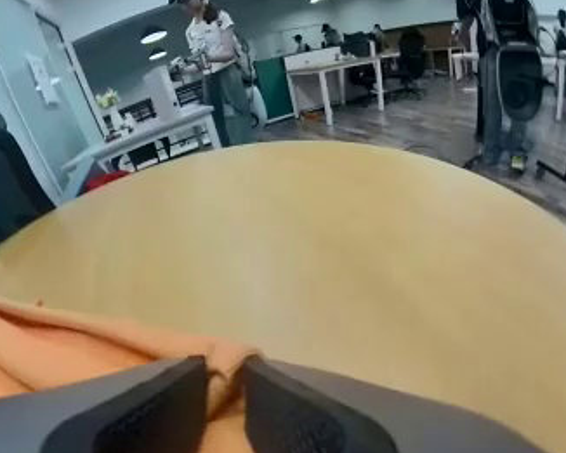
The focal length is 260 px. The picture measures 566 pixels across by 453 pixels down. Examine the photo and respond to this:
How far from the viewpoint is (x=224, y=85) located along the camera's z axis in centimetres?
163.2

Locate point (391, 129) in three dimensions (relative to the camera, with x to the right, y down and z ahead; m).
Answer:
(1.195, -1.035, 2.749)

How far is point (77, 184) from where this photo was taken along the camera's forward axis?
0.765 m

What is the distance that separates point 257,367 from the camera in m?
0.101

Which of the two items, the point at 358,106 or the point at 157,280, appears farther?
the point at 358,106

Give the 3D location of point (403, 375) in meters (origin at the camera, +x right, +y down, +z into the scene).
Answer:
(0.058, 0.067, 0.110)

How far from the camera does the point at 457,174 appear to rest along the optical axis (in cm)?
24.6

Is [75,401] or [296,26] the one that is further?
[296,26]

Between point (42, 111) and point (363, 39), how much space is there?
14.608ft

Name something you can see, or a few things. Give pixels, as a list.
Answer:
- cloth (47,353)

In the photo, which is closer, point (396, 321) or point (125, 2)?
point (396, 321)

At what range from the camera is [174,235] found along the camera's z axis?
0.847 feet

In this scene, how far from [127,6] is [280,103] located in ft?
8.399

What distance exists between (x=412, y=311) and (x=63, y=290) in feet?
0.995

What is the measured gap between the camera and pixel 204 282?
18.8 cm

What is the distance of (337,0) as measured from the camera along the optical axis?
4017 mm

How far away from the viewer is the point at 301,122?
12.147 feet

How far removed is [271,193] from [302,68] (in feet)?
12.286
